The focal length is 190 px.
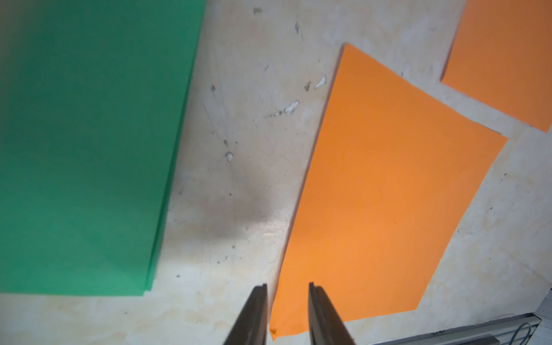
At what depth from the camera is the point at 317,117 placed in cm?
11.1

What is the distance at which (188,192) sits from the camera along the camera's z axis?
0.322 feet

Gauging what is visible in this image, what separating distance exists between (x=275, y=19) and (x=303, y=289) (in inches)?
6.27

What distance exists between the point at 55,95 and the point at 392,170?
0.181 m

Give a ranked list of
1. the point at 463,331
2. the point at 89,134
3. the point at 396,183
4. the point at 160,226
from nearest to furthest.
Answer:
1. the point at 89,134
2. the point at 160,226
3. the point at 396,183
4. the point at 463,331

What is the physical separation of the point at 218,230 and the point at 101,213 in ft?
0.172

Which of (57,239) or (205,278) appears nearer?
(57,239)

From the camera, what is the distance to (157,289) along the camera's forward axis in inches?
4.23

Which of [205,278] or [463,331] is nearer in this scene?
[205,278]

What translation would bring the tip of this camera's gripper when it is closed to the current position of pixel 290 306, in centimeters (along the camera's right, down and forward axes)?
(0.6, 3.8, 5.2)

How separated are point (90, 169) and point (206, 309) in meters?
0.096

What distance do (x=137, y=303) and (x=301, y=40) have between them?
156mm

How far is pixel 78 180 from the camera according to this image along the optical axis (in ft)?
0.263

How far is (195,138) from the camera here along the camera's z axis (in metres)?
0.093

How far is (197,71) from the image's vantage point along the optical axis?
0.279 ft

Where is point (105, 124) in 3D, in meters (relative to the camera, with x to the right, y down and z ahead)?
(-0.072, -0.022, 0.078)

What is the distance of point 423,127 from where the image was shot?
141mm

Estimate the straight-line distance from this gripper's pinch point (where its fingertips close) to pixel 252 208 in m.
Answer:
0.044

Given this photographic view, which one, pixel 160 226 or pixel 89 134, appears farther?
pixel 160 226

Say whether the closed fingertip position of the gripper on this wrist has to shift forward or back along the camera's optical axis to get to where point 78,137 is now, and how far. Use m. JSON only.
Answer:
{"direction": "back", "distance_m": 0.019}

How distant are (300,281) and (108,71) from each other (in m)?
0.152

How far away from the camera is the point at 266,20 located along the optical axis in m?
0.089

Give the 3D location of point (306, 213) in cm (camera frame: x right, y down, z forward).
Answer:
(1.6, 2.0, 12.8)

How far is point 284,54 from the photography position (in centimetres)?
9.6

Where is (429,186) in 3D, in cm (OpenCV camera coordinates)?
(12.4, 0.4, 16.3)

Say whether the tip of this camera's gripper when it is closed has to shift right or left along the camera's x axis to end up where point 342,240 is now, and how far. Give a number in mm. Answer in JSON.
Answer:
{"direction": "right", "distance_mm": 45}

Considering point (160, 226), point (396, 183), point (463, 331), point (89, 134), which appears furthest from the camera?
point (463, 331)
